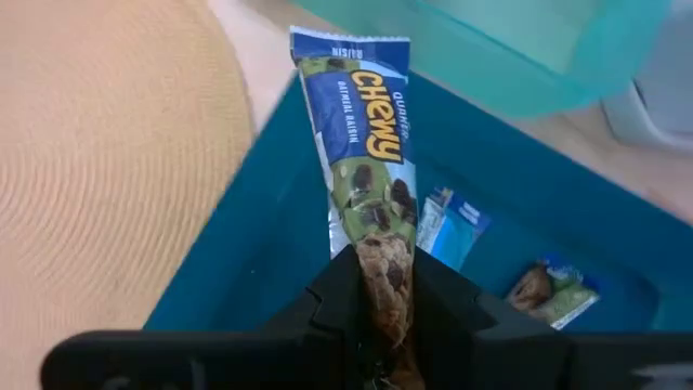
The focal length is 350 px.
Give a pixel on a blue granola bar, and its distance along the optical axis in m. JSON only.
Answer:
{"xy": [363, 163], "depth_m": 0.099}

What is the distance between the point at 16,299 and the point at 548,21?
1.241 feet

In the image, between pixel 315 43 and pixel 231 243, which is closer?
pixel 315 43

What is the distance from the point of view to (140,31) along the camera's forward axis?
0.744 feet

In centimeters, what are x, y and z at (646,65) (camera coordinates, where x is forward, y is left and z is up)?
(18.4, -15.8, 6.9)

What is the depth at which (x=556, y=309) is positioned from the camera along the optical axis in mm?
187

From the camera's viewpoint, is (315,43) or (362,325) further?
(315,43)

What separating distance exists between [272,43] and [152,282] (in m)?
0.167

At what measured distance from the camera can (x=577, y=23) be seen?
0.756 feet

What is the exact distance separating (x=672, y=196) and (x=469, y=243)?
0.144 metres

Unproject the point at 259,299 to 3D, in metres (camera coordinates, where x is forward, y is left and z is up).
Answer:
(0.210, 0.054, -0.062)

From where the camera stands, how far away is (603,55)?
0.671ft

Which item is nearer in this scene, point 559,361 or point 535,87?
point 559,361

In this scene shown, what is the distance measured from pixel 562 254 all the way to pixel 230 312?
206 mm

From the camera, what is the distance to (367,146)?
3.98 inches

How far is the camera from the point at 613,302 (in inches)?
8.29

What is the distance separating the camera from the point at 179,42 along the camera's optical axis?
226 mm

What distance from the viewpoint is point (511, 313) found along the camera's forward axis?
2.52 inches
